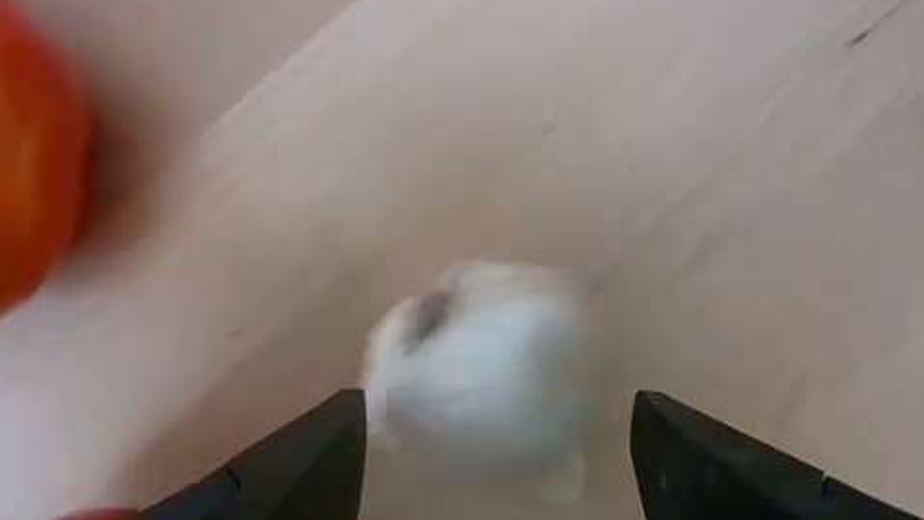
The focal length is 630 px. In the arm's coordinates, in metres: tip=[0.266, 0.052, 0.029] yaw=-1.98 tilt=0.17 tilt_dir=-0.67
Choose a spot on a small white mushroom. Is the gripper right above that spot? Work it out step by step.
Small white mushroom: pixel (488, 375)
Going straight down, the gripper lands at: (461, 368)
Error right in the picture ≈ 0.006 m
Error up in the picture ≈ -0.002 m
Picture right, in the arm's axes = (cos(yaw), sin(yaw)) = (cos(-1.98), sin(-1.98)) = (-0.398, -0.917)
Picture up, in the arm's axes = (-sin(yaw), cos(yaw)) = (0.917, -0.398)
Move = error right × picture right + error up × picture up = 0.006 × (-0.398, -0.917) + (-0.002) × (0.917, -0.398) = (-0.004, -0.005) m
Target = tip + move = (0.266, 0.052) + (-0.004, -0.005) = (0.262, 0.047) m
Distance to move = √((-0.004)² + (-0.005)²) = 0.006 m
Lined up (within 0.02 m)? 0.006 < 0.02, so yes
